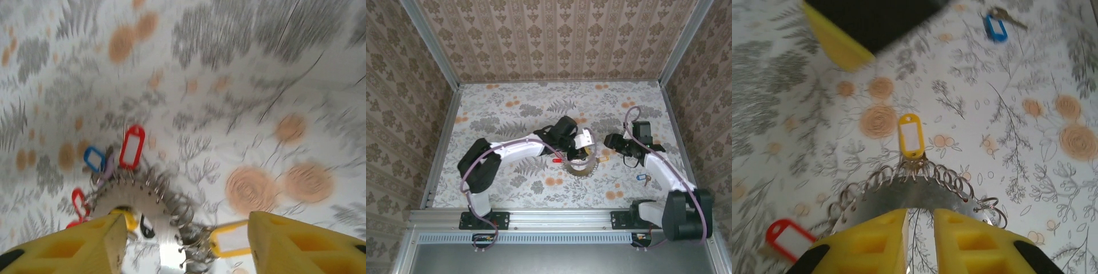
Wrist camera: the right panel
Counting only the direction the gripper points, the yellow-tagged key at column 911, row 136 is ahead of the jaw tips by 13 cm.
